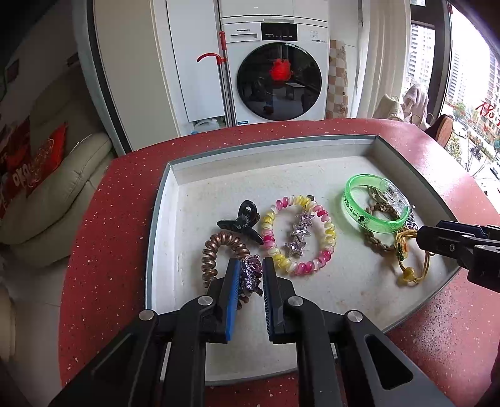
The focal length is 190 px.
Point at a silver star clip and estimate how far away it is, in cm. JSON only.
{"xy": [294, 246], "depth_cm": 15.2}
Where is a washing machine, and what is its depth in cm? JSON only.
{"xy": [278, 61], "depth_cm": 79.1}
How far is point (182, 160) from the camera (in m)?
0.204
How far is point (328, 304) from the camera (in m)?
0.123
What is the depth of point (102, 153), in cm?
64.3
